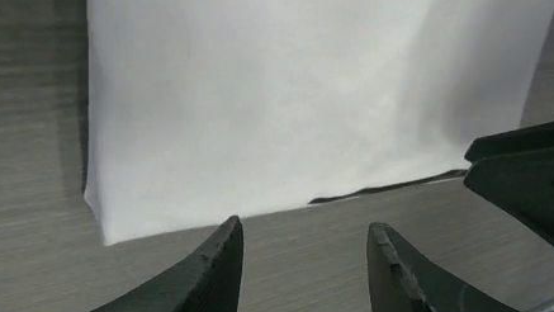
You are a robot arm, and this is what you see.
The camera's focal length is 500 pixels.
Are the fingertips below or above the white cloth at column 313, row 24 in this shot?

below

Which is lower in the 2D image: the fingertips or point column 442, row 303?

point column 442, row 303

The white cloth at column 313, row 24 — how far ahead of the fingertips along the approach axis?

9.6 cm

